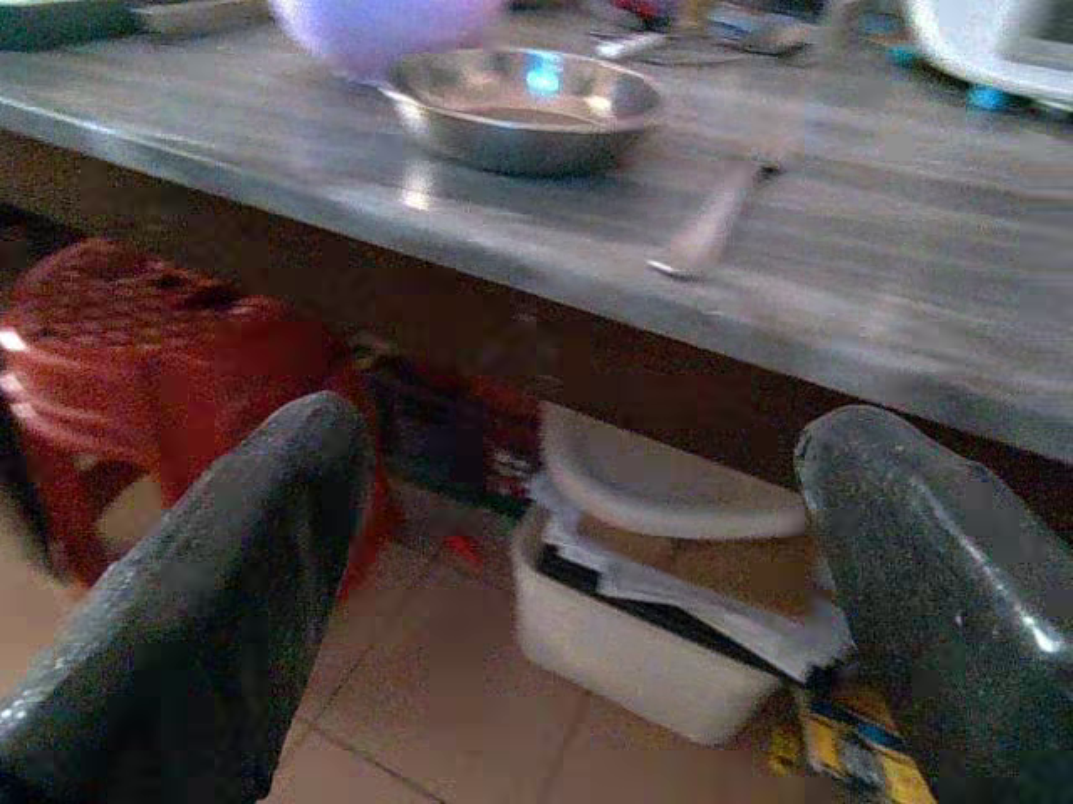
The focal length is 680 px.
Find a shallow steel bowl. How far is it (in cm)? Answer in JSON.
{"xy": [512, 92], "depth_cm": 37.5}
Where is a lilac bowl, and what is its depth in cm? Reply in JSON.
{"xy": [359, 34], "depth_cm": 36.0}
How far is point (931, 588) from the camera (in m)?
0.068
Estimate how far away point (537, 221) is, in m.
0.283
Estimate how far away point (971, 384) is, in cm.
21.4
